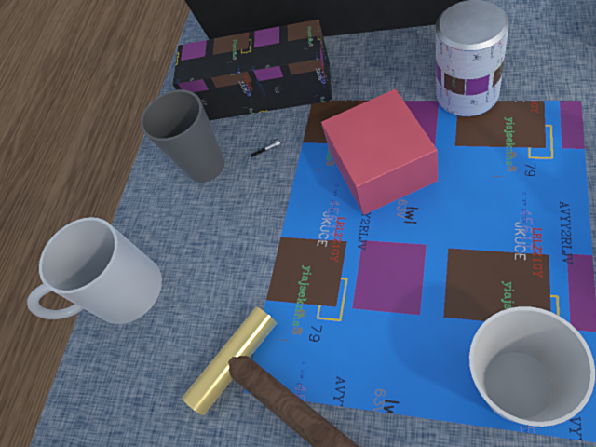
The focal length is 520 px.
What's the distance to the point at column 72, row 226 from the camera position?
21.5 inches.
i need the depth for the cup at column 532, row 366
17.9 inches.
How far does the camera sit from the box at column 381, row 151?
21.2 inches.
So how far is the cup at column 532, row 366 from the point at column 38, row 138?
74.4 inches.
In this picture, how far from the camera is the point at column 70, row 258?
22.4 inches.
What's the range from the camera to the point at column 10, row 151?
75.2 inches.
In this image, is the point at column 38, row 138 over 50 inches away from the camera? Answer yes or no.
Yes.
